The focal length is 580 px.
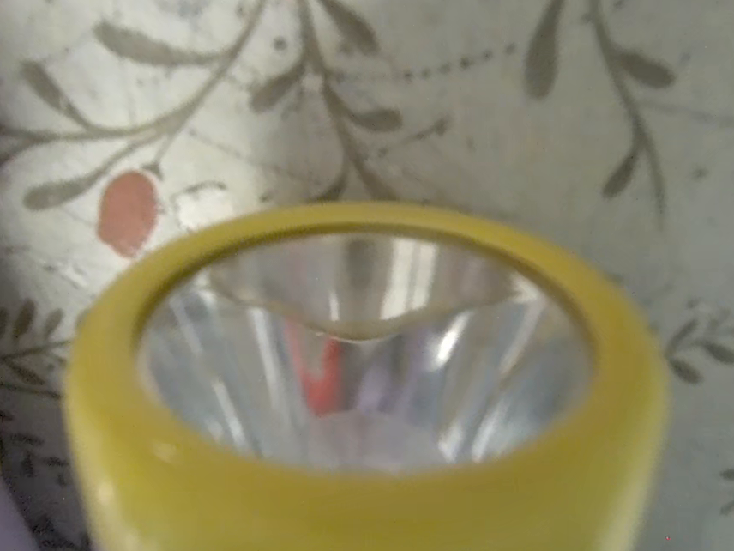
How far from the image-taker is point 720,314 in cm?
7.0

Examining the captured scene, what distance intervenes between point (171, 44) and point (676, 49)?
0.177 ft

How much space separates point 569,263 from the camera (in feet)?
0.22

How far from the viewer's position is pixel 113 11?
6.5 centimetres

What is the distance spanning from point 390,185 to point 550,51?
0.02 m

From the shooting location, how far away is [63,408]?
0.278 feet

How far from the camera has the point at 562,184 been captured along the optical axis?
0.219 feet

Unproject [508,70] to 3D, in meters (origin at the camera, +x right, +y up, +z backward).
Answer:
(0.015, 0.020, -0.063)

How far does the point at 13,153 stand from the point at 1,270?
16 mm

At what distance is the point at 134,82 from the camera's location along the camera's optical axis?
0.221ft

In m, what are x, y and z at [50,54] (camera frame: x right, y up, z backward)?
(-0.036, 0.023, -0.067)

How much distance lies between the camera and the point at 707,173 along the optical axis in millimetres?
65

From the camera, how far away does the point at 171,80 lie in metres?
0.07

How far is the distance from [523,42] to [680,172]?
0.02m

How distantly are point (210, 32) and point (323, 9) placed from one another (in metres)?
0.01

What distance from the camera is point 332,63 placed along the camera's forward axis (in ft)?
0.21

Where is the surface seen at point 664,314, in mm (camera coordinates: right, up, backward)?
(37, -5, -71)
